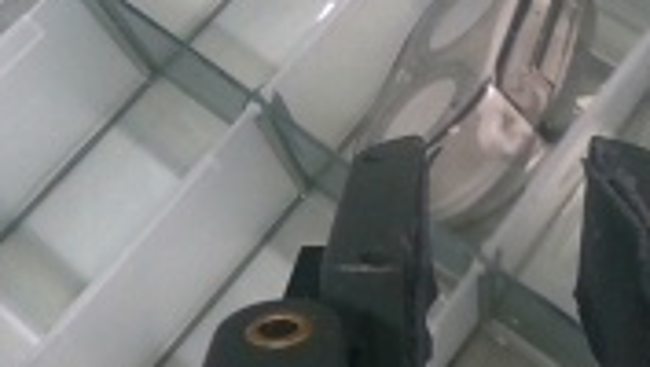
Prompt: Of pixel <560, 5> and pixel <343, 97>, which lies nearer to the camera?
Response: pixel <560, 5>

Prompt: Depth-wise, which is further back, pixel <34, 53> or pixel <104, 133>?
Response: pixel <104, 133>

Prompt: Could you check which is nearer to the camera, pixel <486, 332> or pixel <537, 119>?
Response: pixel <537, 119>

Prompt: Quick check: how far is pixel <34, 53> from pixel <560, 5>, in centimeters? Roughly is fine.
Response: 10 centimeters

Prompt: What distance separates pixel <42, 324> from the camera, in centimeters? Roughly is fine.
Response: 18 centimeters

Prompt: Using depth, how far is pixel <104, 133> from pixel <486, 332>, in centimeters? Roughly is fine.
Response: 10 centimeters

